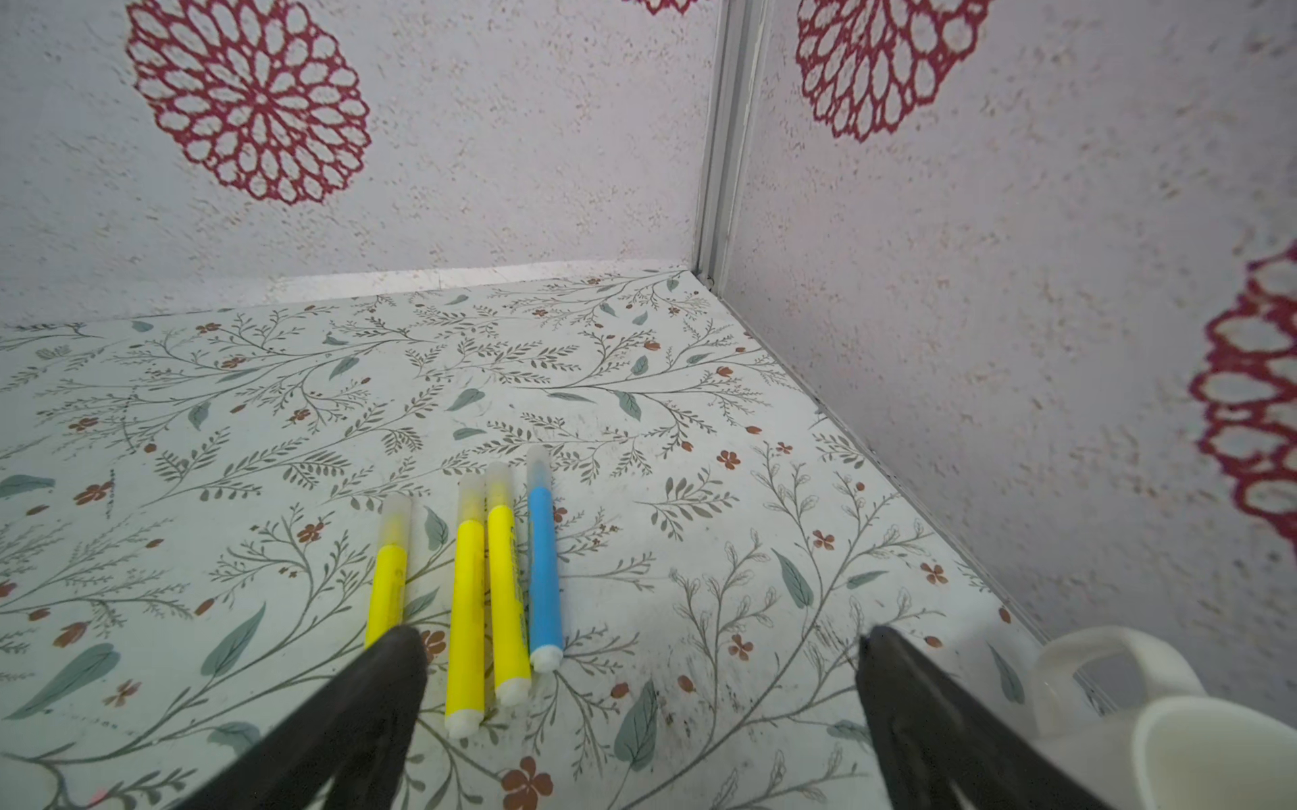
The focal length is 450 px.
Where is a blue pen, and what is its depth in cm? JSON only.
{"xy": [547, 617], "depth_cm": 22.3}
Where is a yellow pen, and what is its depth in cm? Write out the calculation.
Position in the image: (506, 600)
Edges: (497, 462), (514, 704)
Apparent span = sqrt((514 - 497)^2 + (704 - 462)^2) = 243 px
Real span ≈ 13.4 cm
Depth = focal length * real span / apparent span = 450 * 13.4 / 243 = 24.8 cm
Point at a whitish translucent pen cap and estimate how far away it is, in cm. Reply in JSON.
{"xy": [470, 482], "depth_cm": 29.0}
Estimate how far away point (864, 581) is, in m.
0.260
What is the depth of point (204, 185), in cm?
43.7
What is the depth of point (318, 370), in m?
0.383
